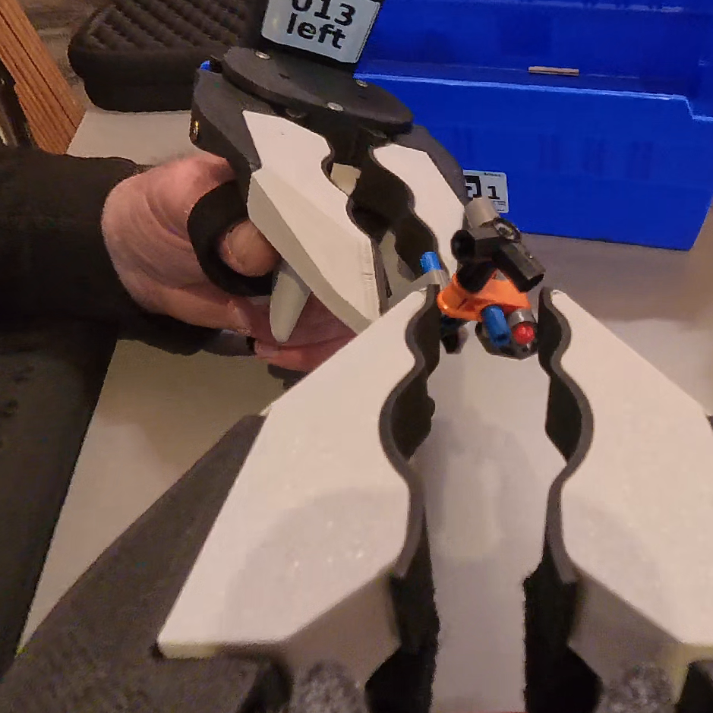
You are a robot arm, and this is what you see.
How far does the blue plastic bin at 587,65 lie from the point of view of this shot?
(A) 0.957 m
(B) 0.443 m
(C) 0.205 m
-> B
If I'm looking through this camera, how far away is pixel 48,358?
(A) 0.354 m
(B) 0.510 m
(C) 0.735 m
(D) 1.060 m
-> A
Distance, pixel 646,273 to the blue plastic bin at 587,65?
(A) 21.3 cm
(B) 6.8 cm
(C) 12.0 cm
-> A
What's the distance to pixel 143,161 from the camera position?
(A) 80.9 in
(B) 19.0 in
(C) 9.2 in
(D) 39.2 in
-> B
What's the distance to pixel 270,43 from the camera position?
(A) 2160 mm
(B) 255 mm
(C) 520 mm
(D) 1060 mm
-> B
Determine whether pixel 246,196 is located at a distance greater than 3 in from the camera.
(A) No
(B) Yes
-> B
